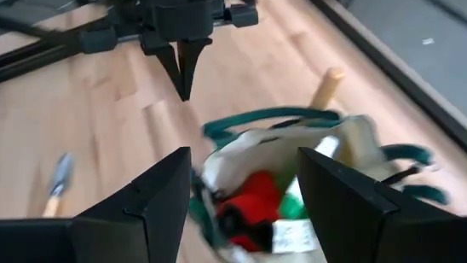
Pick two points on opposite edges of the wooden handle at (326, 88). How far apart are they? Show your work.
Real size ≈ 4.8 cm
Edge pixels: (316, 108), (338, 68)
Size in pixels = √((338 - 316)² + (108 - 68)²) = 46 px
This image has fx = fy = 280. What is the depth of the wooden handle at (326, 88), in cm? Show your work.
Depth = focal length × real size / size in pixels = 280 × 4.8 / 46 = 29.2 cm
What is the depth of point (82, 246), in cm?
3.5
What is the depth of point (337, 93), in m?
0.46
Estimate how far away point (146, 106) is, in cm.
50.9
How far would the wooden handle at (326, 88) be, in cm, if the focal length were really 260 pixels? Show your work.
Depth = focal length × real size / size in pixels = 260 × 4.8 / 46 = 27.1 cm
